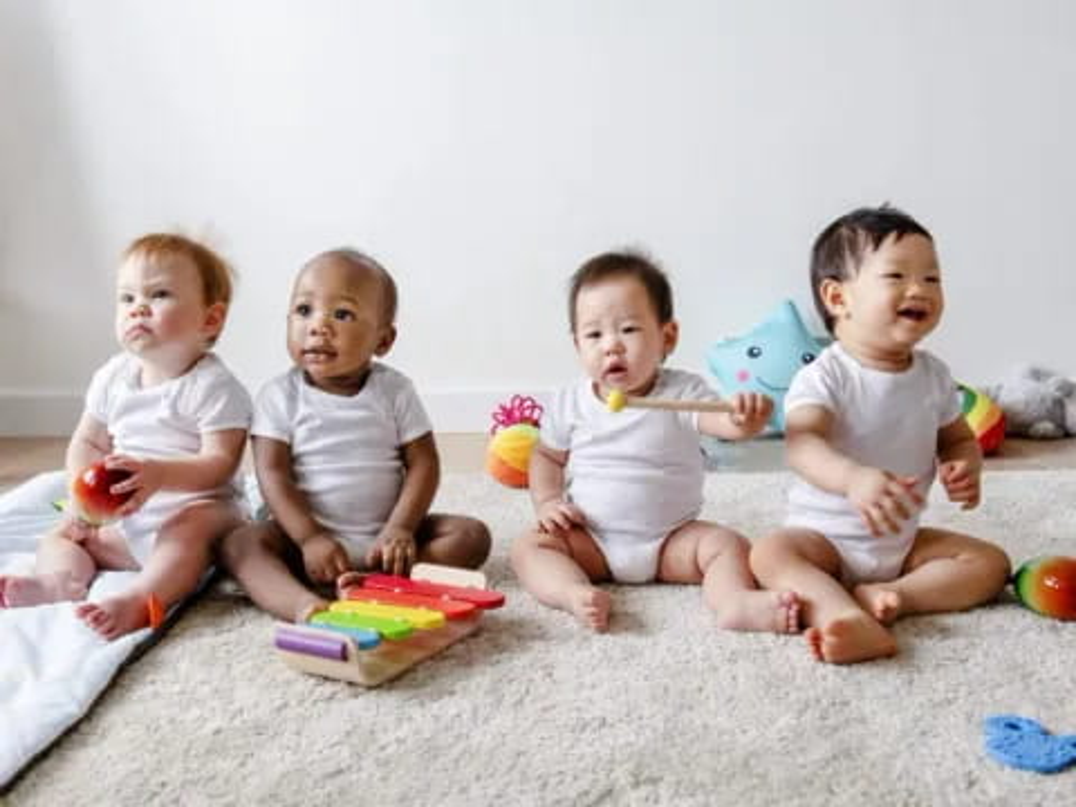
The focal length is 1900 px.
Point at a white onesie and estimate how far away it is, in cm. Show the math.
Pixel: (875, 442)
Endpoints: (848, 583), (915, 350)
Apparent size = √((915 - 848)² + (583 - 350)²) = 242 px
Actual size ≈ 27.0 cm
Depth = focal length × actual size / apparent size = 1900 × 27.0 / 242 = 212.0 cm
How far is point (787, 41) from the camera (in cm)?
316.9
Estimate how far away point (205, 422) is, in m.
2.22
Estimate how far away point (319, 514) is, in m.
2.24
